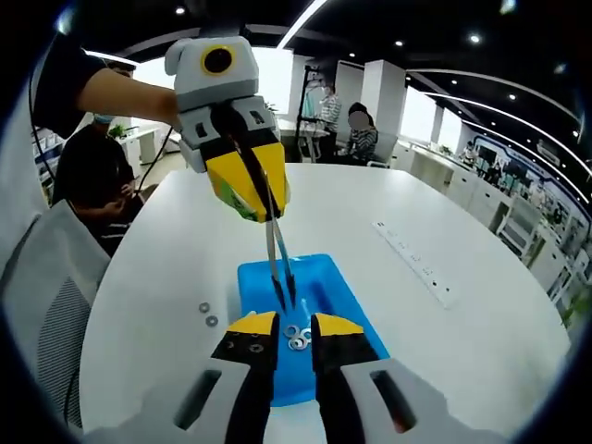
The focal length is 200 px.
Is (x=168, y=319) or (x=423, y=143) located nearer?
(x=168, y=319)

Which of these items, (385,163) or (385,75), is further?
(385,75)

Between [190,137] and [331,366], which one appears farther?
[190,137]

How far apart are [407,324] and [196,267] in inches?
13.07

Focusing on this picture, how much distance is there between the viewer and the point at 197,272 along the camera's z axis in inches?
10.68

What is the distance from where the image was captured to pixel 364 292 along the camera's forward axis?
0.27 meters

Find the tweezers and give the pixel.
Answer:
(291, 285)

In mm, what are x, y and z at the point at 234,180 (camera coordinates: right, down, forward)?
(-34, -25, 100)

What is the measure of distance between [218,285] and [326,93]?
2037 millimetres

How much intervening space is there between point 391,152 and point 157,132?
14.193 feet

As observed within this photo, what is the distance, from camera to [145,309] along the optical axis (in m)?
0.19

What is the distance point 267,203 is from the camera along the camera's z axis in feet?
0.34

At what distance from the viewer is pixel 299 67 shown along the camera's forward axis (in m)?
3.33

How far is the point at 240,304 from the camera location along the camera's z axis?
0.24 metres

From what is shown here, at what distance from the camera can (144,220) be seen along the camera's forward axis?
1.187ft

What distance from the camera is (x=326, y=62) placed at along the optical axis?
133.8cm

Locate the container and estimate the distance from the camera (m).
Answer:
[324, 277], 0.263 m

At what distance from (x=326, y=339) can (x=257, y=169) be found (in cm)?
10.0

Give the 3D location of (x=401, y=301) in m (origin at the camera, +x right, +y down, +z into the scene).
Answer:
(0.165, 0.117, 0.258)
